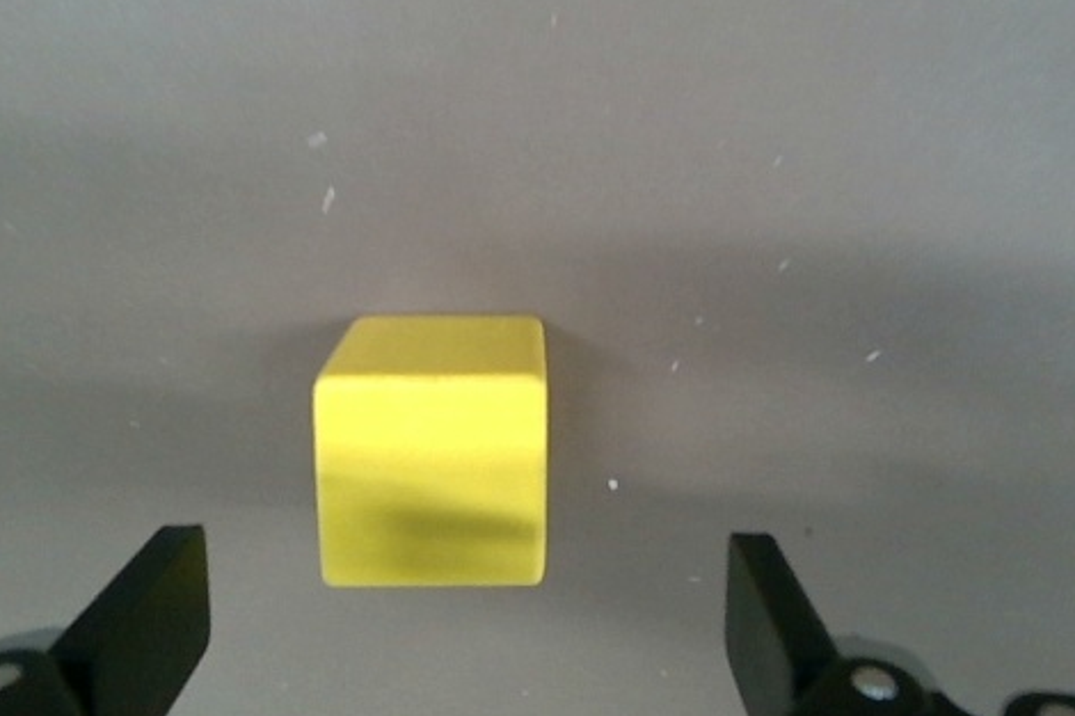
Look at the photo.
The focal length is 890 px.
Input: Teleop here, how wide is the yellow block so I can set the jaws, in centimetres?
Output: 4.7cm
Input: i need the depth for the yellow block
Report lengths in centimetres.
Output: 18.1cm
